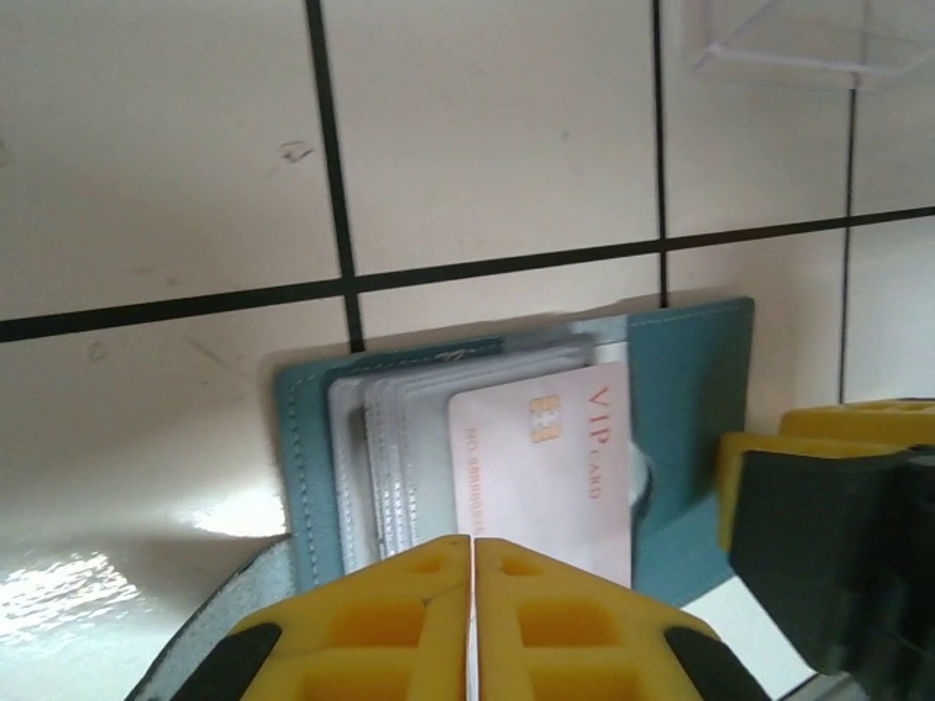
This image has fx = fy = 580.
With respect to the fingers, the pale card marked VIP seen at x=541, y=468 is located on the right.
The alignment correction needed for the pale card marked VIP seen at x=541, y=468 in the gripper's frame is 0.7 in to the right and 1.0 in down.
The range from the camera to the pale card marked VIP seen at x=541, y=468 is 6.1 in.
